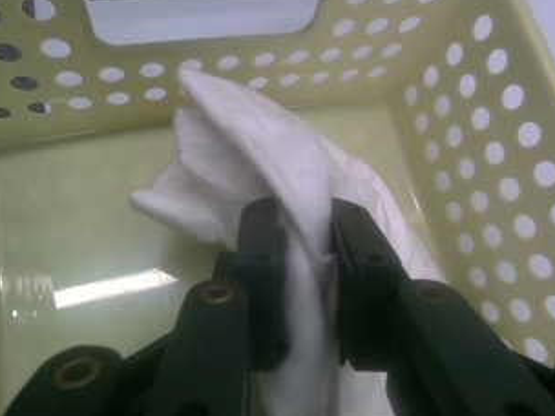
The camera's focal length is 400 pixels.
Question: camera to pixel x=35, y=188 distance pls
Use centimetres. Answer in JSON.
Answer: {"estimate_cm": 16.4}

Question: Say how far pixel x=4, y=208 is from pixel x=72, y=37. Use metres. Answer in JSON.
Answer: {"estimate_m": 0.080}

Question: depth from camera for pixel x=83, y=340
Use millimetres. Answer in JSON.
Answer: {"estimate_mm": 154}

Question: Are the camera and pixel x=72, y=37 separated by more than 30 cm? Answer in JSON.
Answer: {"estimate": false}

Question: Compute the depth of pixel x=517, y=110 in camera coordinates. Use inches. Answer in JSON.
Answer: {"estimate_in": 5.7}

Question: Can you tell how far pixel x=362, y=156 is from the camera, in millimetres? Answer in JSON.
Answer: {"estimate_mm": 204}

